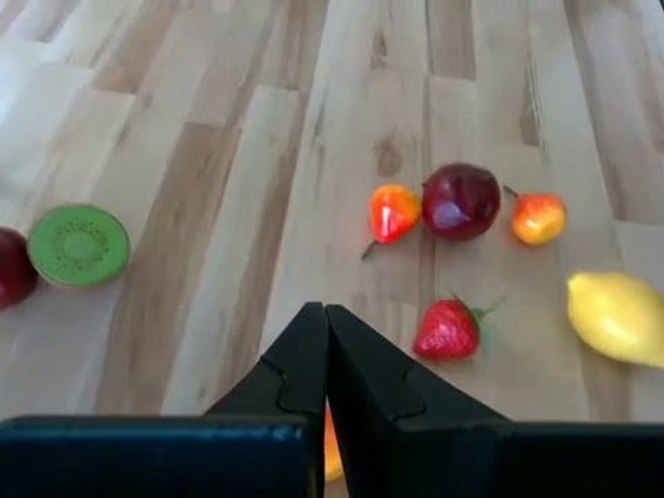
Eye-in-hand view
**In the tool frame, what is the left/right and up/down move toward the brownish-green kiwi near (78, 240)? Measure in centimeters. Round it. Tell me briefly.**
The gripper should go 12cm to the left and 2cm down.

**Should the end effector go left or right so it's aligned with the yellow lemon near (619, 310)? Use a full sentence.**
With respect to the fingers, the yellow lemon near (619, 310) is located on the right.

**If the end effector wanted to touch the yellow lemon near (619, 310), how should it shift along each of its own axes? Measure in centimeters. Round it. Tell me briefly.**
Go 17cm to the right, 5cm down and 11cm forward.

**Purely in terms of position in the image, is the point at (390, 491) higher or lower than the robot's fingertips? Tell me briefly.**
The point at (390, 491) is lower in the image.

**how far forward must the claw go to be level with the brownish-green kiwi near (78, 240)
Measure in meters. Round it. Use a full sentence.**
For the fingertips to be even with the brownish-green kiwi near (78, 240), the arm must advance 0.13m.

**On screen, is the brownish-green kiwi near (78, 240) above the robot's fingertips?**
Yes.

